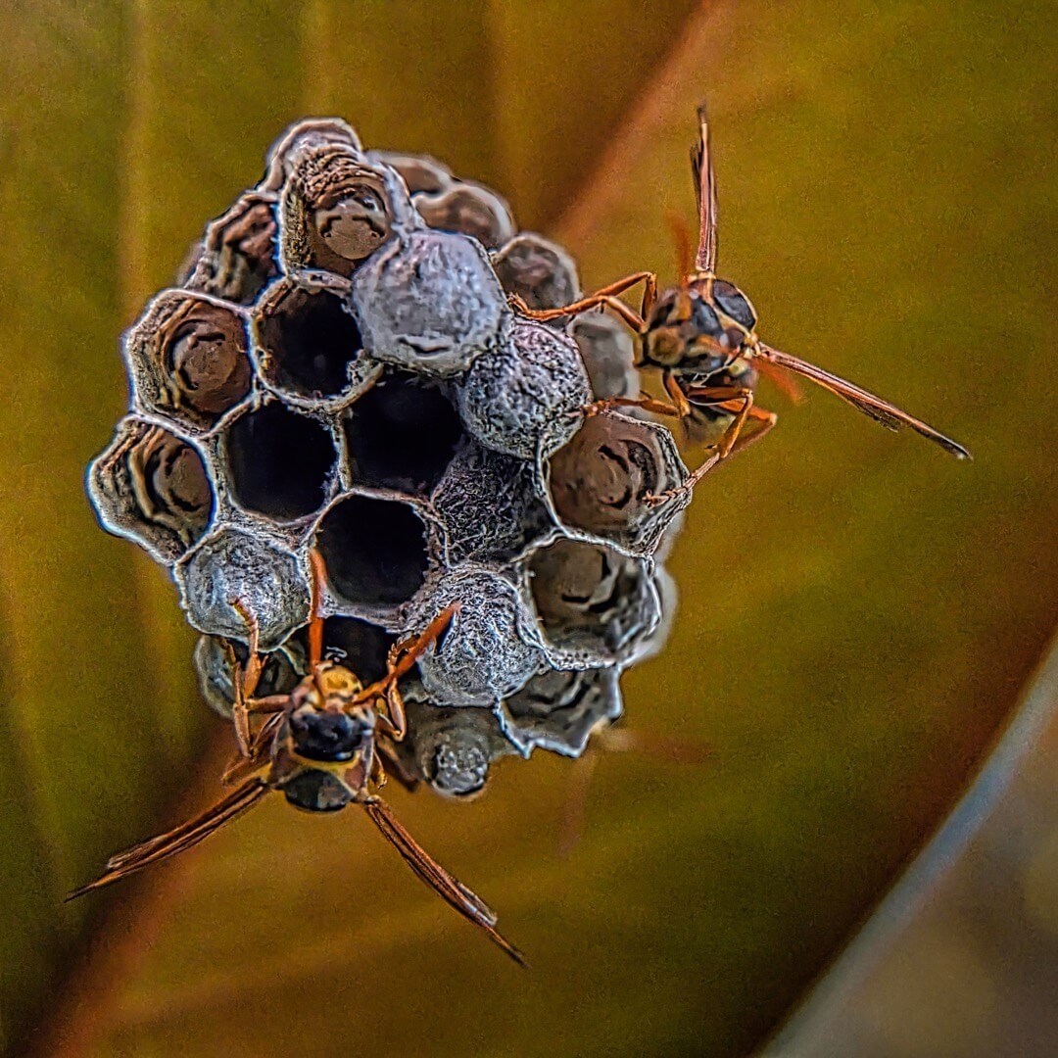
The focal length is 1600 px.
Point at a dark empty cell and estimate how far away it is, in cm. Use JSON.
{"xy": [402, 435], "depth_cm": 6.3}
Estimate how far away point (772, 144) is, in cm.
7.8
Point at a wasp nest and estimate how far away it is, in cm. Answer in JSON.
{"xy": [395, 453], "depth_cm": 6.3}
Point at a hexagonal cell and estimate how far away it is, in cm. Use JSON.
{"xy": [428, 303], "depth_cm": 5.6}
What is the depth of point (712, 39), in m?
0.078
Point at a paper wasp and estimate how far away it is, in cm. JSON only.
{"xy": [317, 757], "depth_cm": 6.6}
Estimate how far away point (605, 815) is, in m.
0.084
